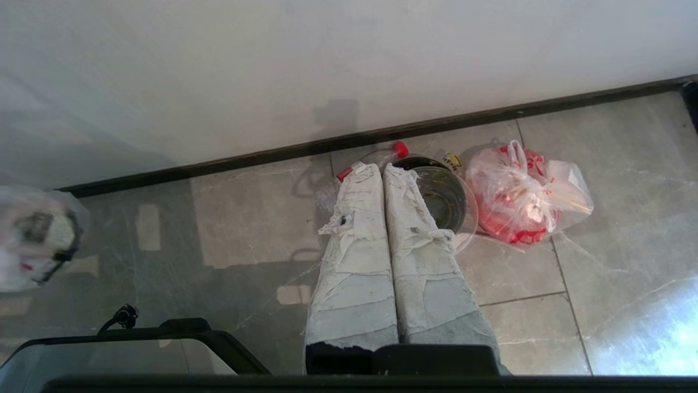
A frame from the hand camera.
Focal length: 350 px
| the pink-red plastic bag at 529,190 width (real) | 18.8 cm |
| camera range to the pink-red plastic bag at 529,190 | 60.7 cm |
